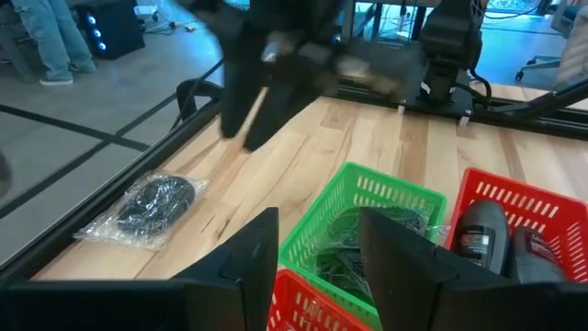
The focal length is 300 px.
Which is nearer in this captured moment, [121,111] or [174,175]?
[174,175]

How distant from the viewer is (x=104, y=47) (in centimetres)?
304.2

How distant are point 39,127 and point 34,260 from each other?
245.9cm

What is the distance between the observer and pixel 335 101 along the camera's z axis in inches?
22.83

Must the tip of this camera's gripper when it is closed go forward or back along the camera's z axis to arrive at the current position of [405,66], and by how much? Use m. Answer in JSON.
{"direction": "forward", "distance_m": 0.043}

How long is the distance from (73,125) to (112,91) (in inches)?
21.81

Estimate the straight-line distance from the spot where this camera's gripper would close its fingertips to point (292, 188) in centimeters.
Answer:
28.4

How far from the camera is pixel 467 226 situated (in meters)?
0.298

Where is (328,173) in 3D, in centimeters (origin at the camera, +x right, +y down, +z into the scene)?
(4.6, 0.7, 41.8)

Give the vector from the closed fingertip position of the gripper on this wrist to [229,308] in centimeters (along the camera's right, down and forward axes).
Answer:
(-2.1, 0.4, -6.2)

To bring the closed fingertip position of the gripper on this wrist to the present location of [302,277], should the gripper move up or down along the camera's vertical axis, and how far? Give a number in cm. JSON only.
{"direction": "down", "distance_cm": 6.7}

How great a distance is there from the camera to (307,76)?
18.5cm

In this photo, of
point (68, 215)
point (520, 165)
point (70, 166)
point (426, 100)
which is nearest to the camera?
point (68, 215)

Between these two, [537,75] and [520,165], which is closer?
[520,165]

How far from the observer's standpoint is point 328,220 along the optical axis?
324 millimetres

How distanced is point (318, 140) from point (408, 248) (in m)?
0.413

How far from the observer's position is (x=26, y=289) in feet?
0.110

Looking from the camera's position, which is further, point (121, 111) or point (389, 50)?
point (121, 111)

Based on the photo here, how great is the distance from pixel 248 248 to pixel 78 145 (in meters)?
2.375

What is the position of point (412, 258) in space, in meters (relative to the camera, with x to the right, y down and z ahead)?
(0.027, 0.021, 0.068)

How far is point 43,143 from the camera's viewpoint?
1.979m

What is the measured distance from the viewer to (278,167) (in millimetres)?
427

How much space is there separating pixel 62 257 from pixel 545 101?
0.692m

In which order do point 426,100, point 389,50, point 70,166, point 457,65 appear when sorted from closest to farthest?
point 389,50 → point 457,65 → point 426,100 → point 70,166

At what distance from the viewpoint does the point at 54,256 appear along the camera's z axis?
31.2 cm

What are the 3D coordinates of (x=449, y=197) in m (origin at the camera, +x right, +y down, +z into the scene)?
(0.197, 0.037, 0.380)

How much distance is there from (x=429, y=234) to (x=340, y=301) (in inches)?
4.12
